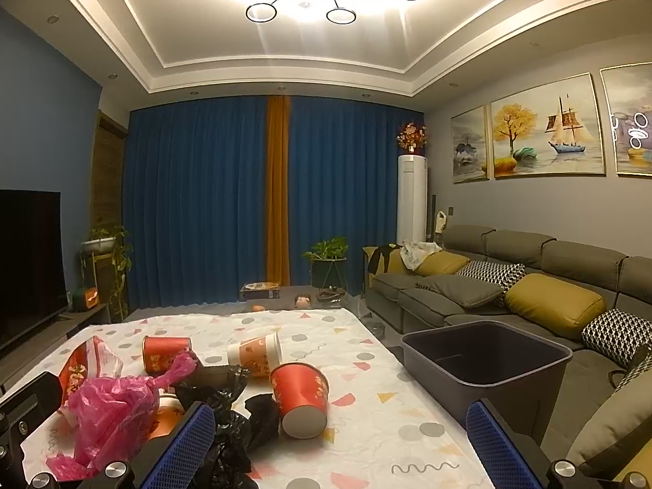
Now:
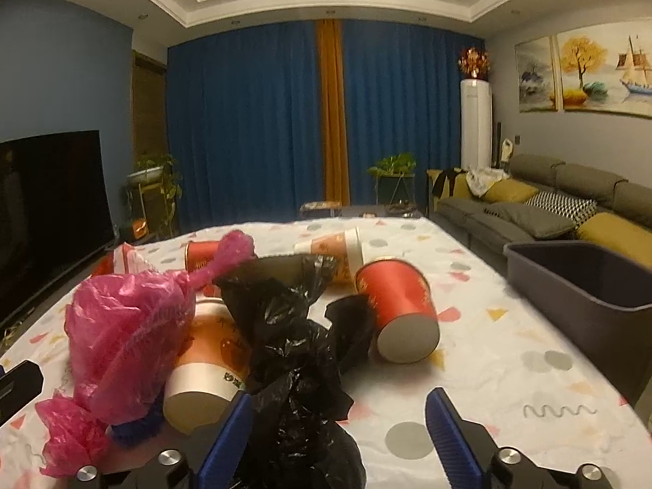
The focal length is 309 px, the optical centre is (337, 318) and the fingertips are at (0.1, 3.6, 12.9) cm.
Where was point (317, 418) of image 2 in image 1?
[234, 470]
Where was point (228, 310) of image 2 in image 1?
[180, 403]
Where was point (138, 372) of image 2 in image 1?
[125, 443]
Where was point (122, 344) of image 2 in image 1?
[116, 425]
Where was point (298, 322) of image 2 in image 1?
[224, 413]
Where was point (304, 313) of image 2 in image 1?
[228, 407]
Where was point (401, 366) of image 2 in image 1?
[301, 440]
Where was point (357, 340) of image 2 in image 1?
[266, 424]
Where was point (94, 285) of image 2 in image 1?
[94, 384]
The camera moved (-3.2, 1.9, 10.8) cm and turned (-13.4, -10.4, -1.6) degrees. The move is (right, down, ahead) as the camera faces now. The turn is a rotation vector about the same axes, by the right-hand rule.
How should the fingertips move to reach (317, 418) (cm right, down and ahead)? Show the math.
Same point in image 1: (234, 470)
Lens distortion: too large to triangulate
Depth by eye ~ 12.3 cm
Right of the camera = (x - centre x) * depth / focal length = (317 - 337) * 12.3 / 309 = -0.8 cm
Down from the camera = (y - centre y) * depth / focal length = (418 - 318) * 12.3 / 309 = 4.0 cm
From the fingertips = (right, down, depth) - fingertips = (-0.8, 4.0, 12.3) - (0.1, 3.6, 12.9) = (-0.9, 0.4, -0.6) cm
Would the fingertips close on that exact spot? yes
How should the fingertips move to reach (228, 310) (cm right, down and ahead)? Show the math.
Same point in image 1: (180, 403)
Lens distortion: too large to triangulate
Depth by eye ~ 20.5 cm
Right of the camera ~ -7.6 cm
Down from the camera ~ -0.5 cm
From the fingertips = (right, down, depth) - fingertips = (-7.6, -0.5, 20.5) - (0.1, 3.6, 12.9) = (-7.7, -4.1, 7.6) cm
Would the fingertips close on that exact spot? no
